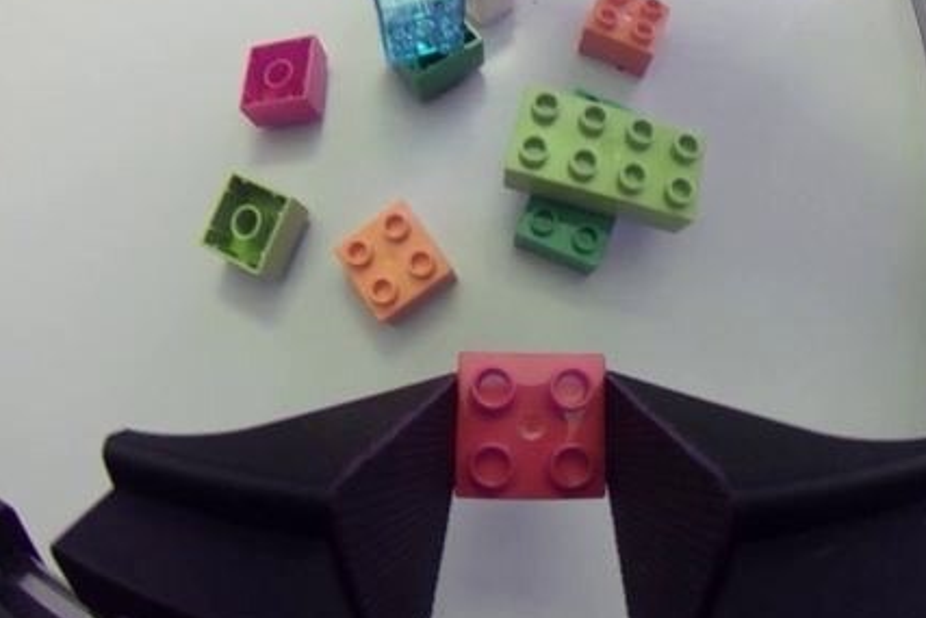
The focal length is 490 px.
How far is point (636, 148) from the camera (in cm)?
15.4
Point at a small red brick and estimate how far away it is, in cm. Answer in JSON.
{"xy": [532, 421], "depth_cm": 9.0}
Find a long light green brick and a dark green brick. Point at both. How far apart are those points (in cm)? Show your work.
Long light green brick: pixel (606, 159), depth ≈ 15.3 cm
Dark green brick: pixel (567, 233), depth ≈ 17.0 cm
Gap across the image ≈ 2.5 cm
Depth gap = 17.0 - 15.3 = 1.7 cm
Straight-line distance = √(gap across the image² + depth gap²) = √(2.5² + 1.7²) = 3.0 cm
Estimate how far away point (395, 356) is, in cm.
17.7
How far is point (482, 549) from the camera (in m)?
0.165
